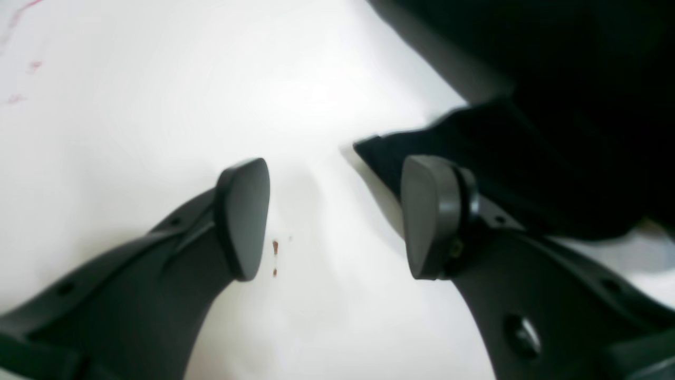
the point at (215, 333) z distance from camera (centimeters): 16.7
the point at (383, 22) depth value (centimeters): 23.3
